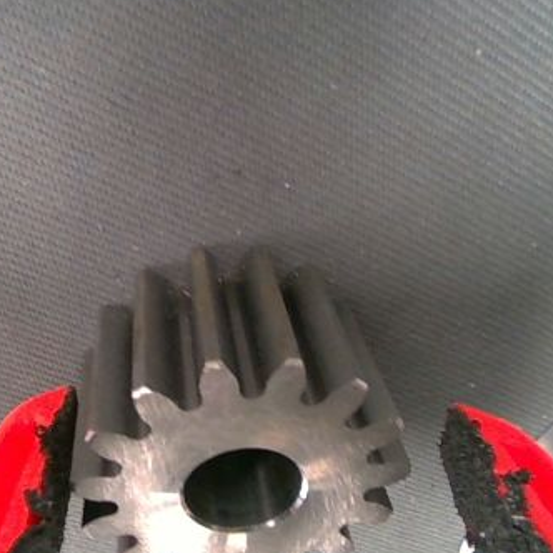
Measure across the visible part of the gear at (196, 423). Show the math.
Actual size: about 4.1 cm
Endpoints: (77, 446), (384, 387)
Apparent size = sqrt((384 - 77)^2 + (446 - 387)^2) = 313 px
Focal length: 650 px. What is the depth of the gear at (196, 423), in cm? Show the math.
Distance from the camera = focal length * actual size / apparent size = 650 * 4.1 / 313 = 8.5 cm
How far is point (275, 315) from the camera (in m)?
0.082
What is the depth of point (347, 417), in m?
0.079
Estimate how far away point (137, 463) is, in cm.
8.0
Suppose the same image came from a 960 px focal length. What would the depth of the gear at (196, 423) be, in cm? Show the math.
Distance from the camera = focal length * actual size / apparent size = 960 * 4.1 / 313 = 12.6 cm
